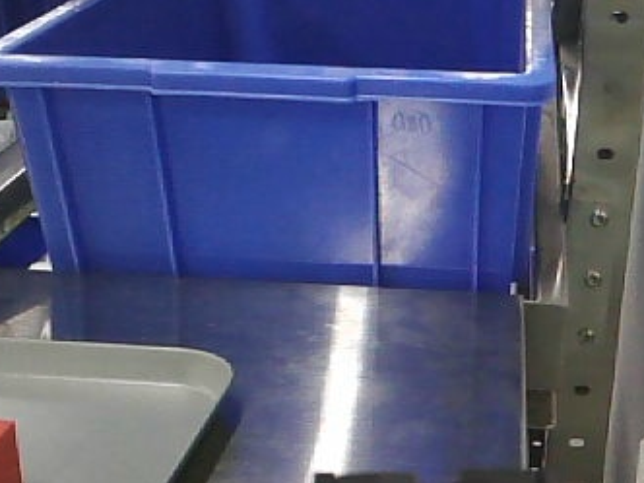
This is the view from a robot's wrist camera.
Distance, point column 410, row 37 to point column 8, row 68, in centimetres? 46.9 cm
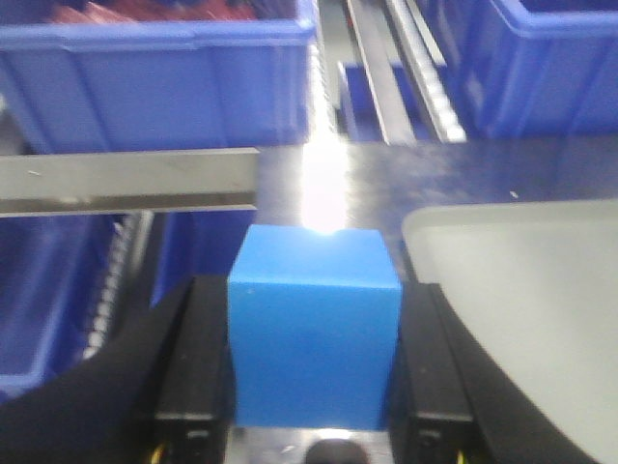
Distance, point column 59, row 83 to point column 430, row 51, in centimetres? 52.9 cm
